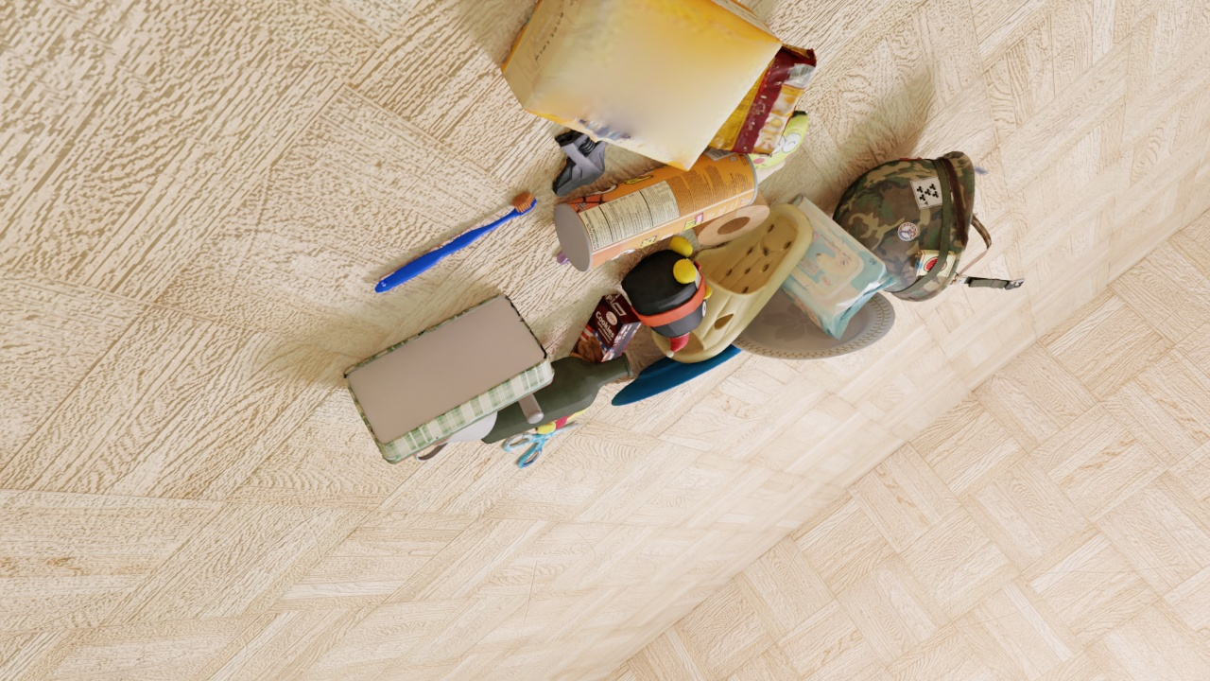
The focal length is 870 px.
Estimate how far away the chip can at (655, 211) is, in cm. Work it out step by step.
Edges: (559, 242), (755, 173)
Physical size parallel to the image plane ≈ 22.5 cm
Size in pixels = √((755 − 559)² + (242 − 173)²) = 208 px
Depth = focal length × physical size / size in pixels = 870 × 22.5 / 208 = 94.1 cm
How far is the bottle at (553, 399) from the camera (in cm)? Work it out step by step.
Edges: (496, 417), (630, 366)
Physical size parallel to the image plane ≈ 18.1 cm
Size in pixels = √((630 − 496)² + (417 − 366)²) = 143 px
Depth = focal length × physical size / size in pixels = 870 × 18.1 / 143 = 110.1 cm
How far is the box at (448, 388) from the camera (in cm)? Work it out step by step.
Edges: (362, 419), (535, 335)
Physical size parallel to the image plane ≈ 20.8 cm
Size in pixels = √((535 − 362)² + (419 − 335)²) = 192 px
Depth = focal length × physical size / size in pixels = 870 × 20.8 / 192 = 94.2 cm
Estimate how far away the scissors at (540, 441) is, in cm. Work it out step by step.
Edges: (518, 467), (573, 421)
Physical size parallel to the image plane ≈ 10.9 cm
Size in pixels = √((573 − 518)² + (467 − 421)²) = 72 px
Depth = focal length × physical size / size in pixels = 870 × 10.9 / 72 = 131.7 cm
